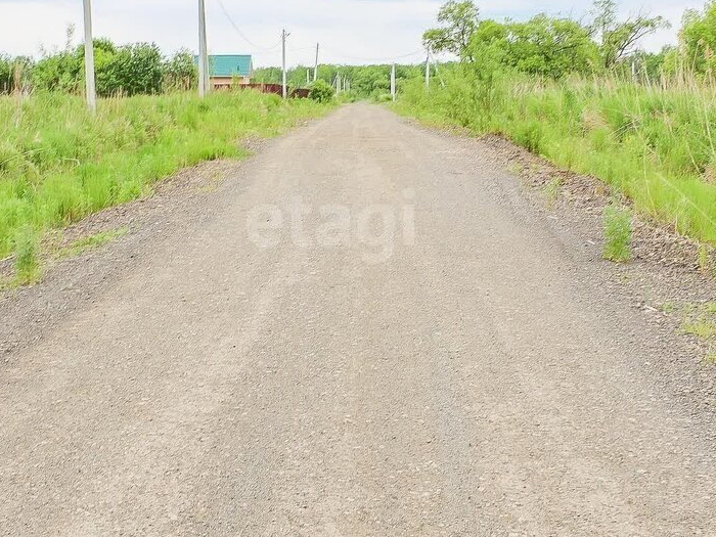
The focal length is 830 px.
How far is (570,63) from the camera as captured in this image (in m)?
52.1

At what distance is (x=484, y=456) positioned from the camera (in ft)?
12.5

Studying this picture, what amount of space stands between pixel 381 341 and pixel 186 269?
2.45 meters

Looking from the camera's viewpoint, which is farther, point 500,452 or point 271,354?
point 271,354

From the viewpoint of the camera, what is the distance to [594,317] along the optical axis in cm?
582

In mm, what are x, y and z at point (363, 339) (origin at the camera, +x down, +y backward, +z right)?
(456, -5361, 35)

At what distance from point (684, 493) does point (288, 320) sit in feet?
9.66

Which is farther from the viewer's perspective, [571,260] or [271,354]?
[571,260]

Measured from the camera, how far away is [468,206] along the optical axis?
9832 millimetres

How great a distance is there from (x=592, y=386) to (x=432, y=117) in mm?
21217

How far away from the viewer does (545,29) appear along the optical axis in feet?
173

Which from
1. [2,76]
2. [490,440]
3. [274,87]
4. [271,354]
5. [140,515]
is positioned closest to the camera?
[140,515]

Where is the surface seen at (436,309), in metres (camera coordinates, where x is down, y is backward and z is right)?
(0.29, -5.97, 0.56)

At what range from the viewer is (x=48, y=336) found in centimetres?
546

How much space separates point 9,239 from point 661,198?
22.0 feet

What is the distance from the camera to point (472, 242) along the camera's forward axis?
8.00m

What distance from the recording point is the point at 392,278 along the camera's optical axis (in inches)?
266

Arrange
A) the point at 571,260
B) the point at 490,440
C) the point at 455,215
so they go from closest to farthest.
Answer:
the point at 490,440 → the point at 571,260 → the point at 455,215

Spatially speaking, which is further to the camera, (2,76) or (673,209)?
(2,76)

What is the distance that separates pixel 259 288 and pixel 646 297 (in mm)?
2944

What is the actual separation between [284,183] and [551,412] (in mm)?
7813

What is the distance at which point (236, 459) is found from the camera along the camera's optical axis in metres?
3.77

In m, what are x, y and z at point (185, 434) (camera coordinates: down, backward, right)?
(0.81, -4.03, -0.84)
